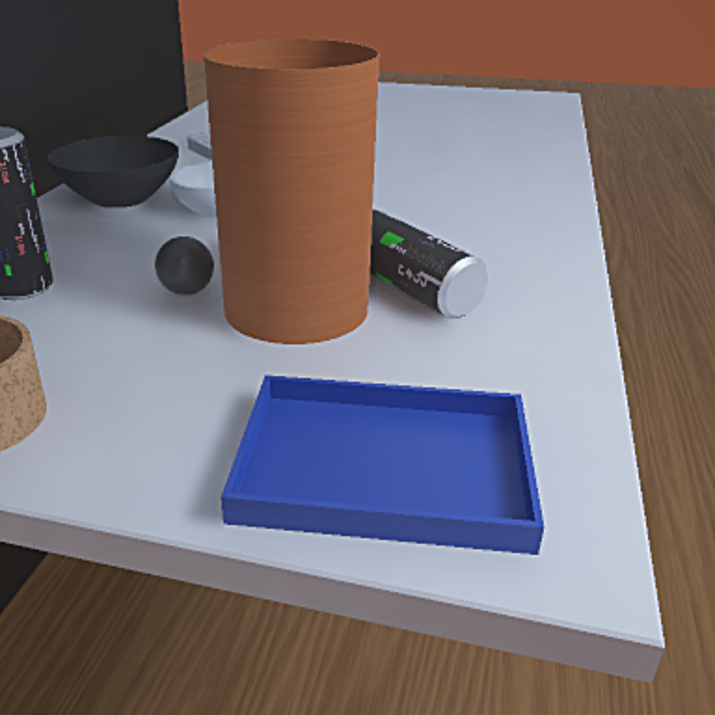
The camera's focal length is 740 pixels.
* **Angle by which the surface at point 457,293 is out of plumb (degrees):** 1 deg
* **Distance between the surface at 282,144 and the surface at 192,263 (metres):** 0.158 m
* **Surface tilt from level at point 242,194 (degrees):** 90 deg
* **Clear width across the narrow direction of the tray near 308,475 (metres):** 0.112 m
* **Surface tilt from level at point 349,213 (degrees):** 90 deg
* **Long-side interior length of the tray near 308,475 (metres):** 0.159 m
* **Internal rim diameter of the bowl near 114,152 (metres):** 0.137 m
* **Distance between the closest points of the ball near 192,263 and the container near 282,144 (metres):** 0.015 m
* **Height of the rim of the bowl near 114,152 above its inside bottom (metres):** 0.044 m
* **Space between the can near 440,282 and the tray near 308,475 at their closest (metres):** 0.118 m
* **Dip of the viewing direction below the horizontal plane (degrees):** 31 deg
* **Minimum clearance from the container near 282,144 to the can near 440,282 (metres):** 0.016 m
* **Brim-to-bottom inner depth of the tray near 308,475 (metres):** 0.016 m
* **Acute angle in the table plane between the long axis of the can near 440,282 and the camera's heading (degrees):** 38 deg
